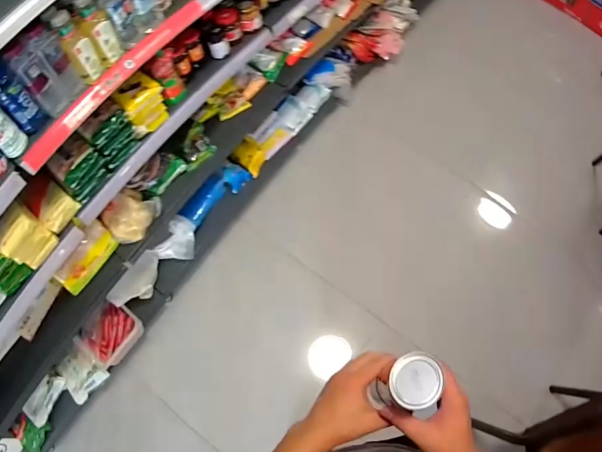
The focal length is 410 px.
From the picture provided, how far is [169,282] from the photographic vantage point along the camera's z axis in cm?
155.3

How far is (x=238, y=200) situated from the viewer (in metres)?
1.66

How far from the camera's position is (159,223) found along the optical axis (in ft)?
4.28

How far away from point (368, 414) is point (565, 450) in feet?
2.77

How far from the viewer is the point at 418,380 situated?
0.41m

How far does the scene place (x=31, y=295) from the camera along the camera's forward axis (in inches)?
38.79

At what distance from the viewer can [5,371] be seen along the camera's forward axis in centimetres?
110.3

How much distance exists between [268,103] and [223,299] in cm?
80.8

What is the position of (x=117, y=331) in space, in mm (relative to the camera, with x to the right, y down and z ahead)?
(-678, 388, 1382)

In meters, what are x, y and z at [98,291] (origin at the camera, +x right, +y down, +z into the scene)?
(-0.689, 0.218, 1.272)

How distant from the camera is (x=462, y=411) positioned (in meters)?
0.44

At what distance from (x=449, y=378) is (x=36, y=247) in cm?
98.4

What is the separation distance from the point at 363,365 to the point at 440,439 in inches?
5.46

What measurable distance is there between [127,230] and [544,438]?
1432 mm

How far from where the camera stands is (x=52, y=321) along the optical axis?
122.0 cm

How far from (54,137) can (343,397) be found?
32.13 inches

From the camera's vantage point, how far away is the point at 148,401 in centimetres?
147.7

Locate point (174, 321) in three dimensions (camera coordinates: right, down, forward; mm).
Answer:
(-494, 374, 1527)
